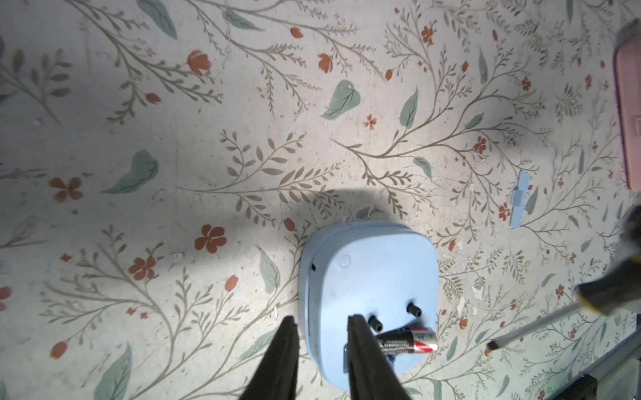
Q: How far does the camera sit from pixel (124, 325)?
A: approximately 11.8 centimeters
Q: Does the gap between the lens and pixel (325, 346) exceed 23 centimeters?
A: no
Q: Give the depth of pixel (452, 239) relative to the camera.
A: approximately 20.6 centimeters
